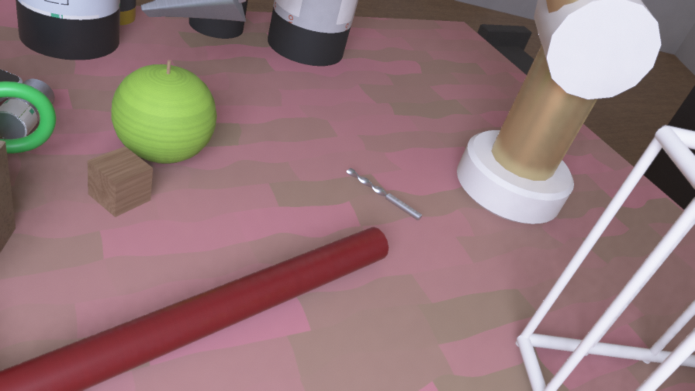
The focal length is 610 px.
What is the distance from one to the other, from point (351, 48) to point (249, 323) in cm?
43.3

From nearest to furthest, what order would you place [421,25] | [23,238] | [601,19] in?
1. [23,238]
2. [601,19]
3. [421,25]

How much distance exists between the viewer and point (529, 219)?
52.5cm

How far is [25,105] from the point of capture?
0.45 meters

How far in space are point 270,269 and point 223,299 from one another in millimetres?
40

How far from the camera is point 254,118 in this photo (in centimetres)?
55.4

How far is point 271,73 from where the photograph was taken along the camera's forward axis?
0.63 meters

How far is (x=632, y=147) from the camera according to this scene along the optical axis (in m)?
2.62

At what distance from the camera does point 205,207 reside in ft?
1.47

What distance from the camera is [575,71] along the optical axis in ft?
1.47

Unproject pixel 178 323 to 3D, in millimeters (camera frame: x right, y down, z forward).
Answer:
(-94, 70, 335)

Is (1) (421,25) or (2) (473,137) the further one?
(1) (421,25)

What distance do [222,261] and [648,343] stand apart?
321 millimetres

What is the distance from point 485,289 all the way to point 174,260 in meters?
0.23

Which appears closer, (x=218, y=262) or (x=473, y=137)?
(x=218, y=262)

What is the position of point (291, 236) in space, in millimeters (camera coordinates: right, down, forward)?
(-41, 30, 447)

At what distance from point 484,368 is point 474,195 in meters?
0.18

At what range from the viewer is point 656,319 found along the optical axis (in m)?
0.48

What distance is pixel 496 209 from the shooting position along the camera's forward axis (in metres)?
0.52

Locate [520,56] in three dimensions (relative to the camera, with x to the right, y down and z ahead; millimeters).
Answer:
(662, -532, 2316)

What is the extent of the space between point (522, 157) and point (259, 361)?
285 millimetres

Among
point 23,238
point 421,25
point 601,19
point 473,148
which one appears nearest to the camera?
point 23,238
